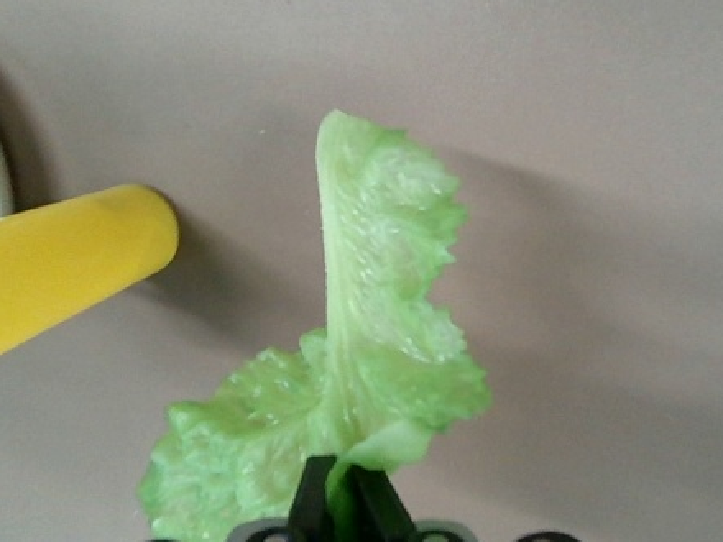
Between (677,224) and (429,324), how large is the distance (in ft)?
0.479

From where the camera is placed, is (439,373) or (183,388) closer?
(439,373)

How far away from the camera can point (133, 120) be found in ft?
1.006

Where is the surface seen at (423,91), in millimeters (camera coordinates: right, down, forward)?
(25, -74, 259)

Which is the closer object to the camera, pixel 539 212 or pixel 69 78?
pixel 539 212

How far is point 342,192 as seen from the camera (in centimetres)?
15.1

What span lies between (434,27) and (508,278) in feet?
0.352

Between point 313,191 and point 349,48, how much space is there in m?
0.064

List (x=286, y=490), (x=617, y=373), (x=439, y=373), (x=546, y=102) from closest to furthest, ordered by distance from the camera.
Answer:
(x=439, y=373) < (x=286, y=490) < (x=546, y=102) < (x=617, y=373)

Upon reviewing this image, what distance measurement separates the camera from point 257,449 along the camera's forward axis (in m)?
0.175

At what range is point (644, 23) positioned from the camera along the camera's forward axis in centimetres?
22.5

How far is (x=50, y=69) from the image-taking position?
0.314 m

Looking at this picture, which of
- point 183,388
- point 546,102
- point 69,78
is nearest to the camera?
point 546,102

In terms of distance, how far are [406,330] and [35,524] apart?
1.242 feet

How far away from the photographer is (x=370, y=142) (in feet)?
0.506

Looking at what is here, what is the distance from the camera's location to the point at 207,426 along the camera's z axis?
18.3 centimetres

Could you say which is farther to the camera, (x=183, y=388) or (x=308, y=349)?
(x=183, y=388)

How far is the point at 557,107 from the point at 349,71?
3.43 inches

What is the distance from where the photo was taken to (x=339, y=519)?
14.2 centimetres

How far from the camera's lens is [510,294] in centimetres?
27.1

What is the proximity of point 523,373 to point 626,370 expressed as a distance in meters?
0.044

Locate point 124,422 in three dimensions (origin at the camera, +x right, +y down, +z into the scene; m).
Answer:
(-0.133, 0.086, 0.365)

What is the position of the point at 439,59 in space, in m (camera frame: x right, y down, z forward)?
(0.031, -0.085, 0.253)
